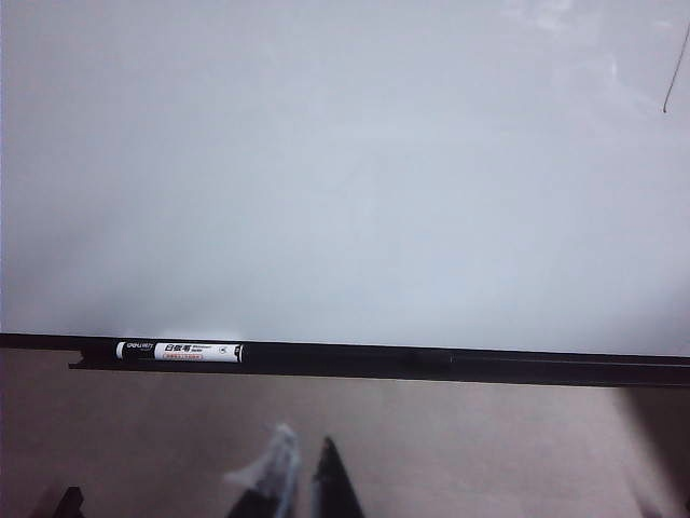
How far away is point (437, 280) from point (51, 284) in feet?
1.104

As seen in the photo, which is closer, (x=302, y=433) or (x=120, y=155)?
(x=120, y=155)

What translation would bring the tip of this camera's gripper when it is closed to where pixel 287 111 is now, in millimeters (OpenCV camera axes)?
(-38, -144, 254)

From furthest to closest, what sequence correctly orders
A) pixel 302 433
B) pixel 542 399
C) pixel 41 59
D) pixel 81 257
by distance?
pixel 542 399 → pixel 302 433 → pixel 81 257 → pixel 41 59

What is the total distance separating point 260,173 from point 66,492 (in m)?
1.103

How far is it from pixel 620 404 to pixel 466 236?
122.3 cm

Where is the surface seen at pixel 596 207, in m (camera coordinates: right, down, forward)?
(0.188, -0.041, 0.381)

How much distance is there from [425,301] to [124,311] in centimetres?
27.0

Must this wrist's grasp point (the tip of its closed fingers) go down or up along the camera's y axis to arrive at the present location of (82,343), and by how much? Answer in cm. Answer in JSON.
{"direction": "down", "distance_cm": 3.9}

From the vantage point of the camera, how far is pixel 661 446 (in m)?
1.229

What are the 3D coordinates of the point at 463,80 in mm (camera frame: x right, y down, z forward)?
(74, -122, 334)

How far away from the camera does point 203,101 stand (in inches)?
13.65

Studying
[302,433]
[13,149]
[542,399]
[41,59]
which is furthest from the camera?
[542,399]

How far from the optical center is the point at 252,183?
0.378 m

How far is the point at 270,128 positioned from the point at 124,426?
1.201 meters

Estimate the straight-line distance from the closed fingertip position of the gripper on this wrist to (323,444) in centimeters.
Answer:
122.9

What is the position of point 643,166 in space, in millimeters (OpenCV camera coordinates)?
(213, -69, 363)

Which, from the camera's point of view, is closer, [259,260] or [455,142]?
[455,142]

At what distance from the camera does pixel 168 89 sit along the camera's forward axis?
0.343 metres

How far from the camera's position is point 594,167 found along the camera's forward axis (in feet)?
1.193

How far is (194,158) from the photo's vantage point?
36.8 centimetres

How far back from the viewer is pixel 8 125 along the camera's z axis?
0.358 m

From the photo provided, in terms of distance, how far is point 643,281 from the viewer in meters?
0.415

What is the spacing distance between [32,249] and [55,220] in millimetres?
39

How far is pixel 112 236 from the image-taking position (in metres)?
0.405

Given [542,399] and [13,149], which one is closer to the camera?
[13,149]

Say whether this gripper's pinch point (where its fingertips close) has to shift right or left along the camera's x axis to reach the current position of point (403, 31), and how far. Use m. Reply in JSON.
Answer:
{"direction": "right", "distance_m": 0.041}
